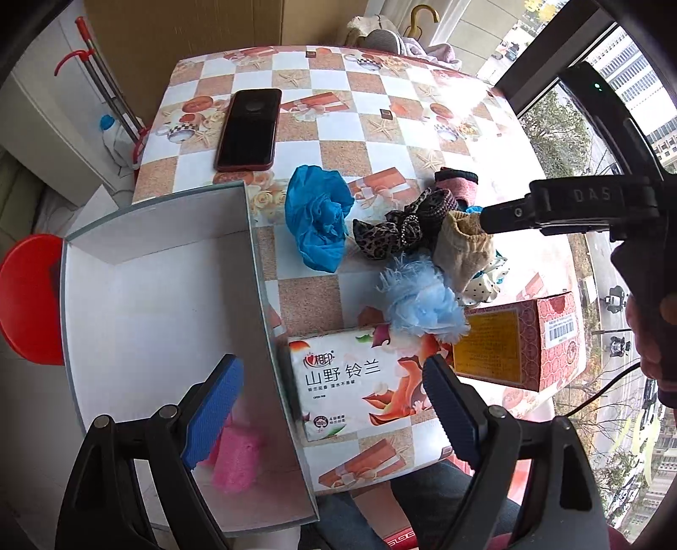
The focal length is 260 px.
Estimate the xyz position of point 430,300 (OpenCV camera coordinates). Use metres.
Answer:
(0.080, 0.009, 0.200)

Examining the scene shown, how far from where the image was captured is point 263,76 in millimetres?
320

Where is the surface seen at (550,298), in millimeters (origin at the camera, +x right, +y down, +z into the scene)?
(184, 8, 161)

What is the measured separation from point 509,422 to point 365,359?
6.12 inches

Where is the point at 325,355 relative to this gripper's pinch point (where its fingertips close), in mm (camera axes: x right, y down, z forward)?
(-5, 20, 78)

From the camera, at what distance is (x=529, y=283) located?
34.0 centimetres

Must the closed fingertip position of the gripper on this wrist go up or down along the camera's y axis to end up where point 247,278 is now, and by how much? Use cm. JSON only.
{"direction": "up", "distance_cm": 4.6}

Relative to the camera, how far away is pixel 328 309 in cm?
28.1

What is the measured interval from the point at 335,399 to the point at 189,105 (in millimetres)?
456

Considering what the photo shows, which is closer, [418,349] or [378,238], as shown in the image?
[418,349]

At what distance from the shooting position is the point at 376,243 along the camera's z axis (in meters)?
0.27

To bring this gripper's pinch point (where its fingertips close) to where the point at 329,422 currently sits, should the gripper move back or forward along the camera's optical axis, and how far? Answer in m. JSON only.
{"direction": "forward", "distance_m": 0.070}

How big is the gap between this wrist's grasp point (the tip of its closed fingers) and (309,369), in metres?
0.08

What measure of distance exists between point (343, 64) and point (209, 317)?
0.48 meters

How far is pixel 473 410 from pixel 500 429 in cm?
1.3

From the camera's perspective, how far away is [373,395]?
0.683 feet

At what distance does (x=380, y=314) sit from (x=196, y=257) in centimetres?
21.7

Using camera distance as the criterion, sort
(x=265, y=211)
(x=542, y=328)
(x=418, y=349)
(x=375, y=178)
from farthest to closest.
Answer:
(x=375, y=178) > (x=265, y=211) > (x=418, y=349) > (x=542, y=328)

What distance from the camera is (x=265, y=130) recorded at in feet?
0.97

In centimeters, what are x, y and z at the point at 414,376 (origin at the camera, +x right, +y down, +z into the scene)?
(7.4, 7.9, 21.6)

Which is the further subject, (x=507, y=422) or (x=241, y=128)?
(x=241, y=128)

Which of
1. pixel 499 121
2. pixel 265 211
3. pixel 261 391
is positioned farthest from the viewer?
pixel 499 121

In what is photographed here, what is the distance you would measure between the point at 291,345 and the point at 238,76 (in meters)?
0.44

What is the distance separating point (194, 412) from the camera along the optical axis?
7.2 cm

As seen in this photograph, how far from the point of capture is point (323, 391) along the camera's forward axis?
203 millimetres

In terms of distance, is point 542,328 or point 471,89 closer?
point 542,328

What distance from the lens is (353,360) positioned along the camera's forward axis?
211 mm
